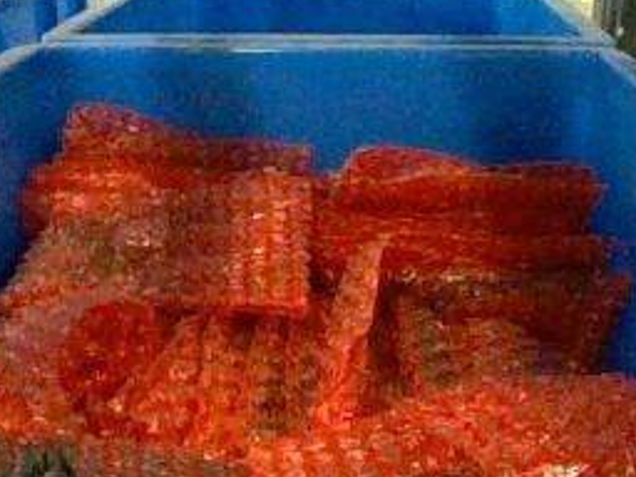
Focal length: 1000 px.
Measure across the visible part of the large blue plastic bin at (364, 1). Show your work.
Physical size ≈ 35.6 cm
Edges: (108, 0), (565, 2)
Size in the image = √((565 - 108)² + (2 - 0)²) = 457 px
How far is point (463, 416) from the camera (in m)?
0.33
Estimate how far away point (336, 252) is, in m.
0.48
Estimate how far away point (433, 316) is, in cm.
47.5
